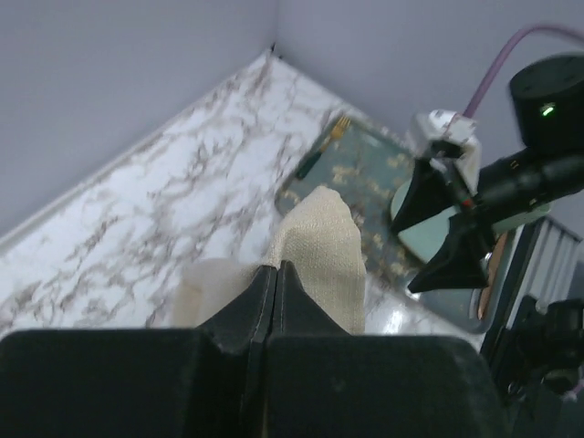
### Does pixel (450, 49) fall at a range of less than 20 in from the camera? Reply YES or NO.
NO

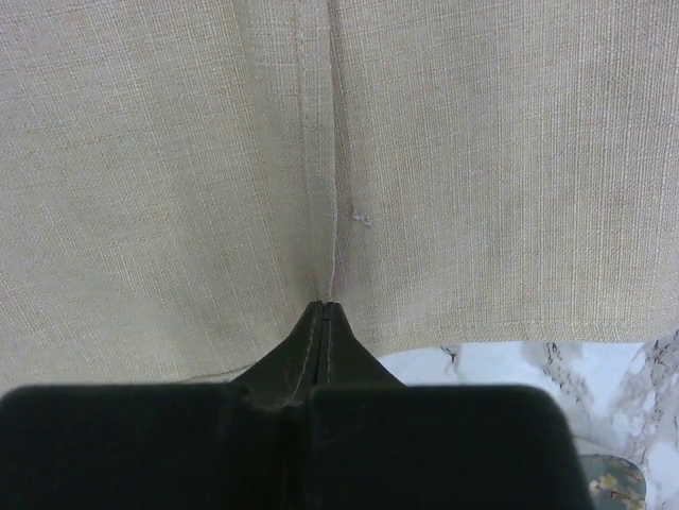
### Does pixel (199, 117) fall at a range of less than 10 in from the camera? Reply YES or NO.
YES

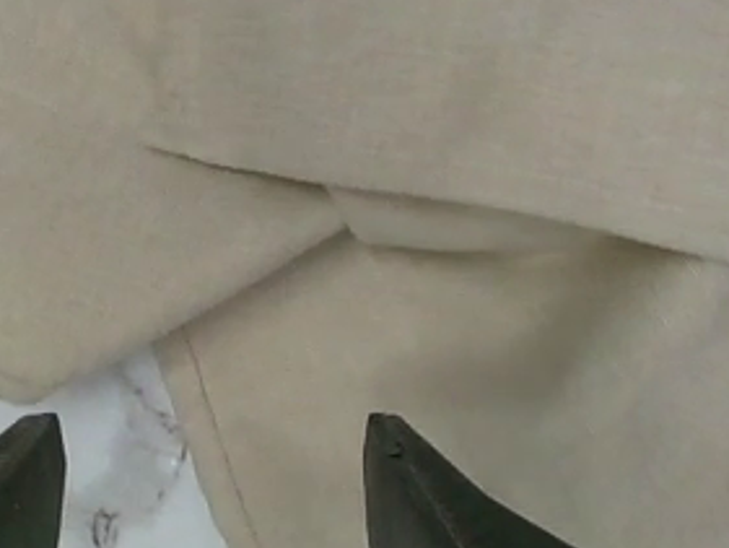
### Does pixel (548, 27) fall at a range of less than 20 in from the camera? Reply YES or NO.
YES

